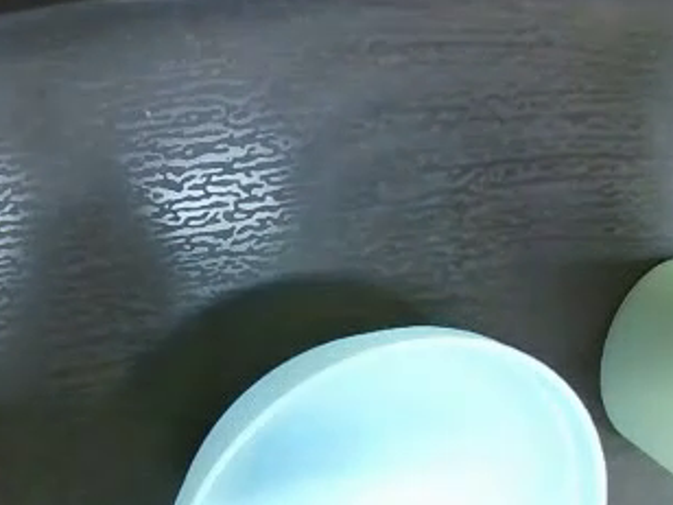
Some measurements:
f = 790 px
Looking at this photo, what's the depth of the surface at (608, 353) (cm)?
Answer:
24.8 cm.
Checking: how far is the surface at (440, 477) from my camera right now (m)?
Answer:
0.177 m.
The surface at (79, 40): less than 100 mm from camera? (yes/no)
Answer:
No.
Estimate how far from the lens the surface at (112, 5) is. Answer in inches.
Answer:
7.2 in.
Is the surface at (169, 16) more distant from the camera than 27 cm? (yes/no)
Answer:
No.
